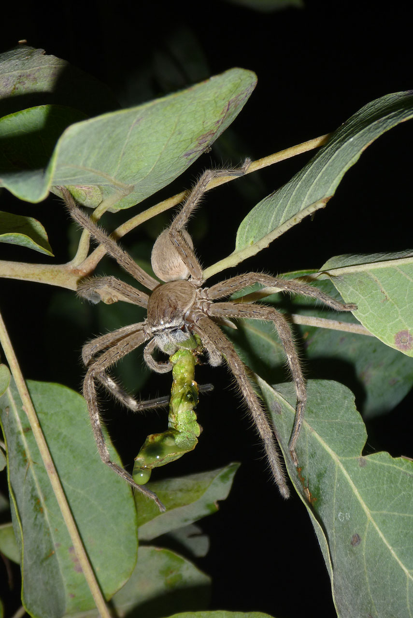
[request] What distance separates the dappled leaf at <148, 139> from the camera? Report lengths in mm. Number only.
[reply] 144
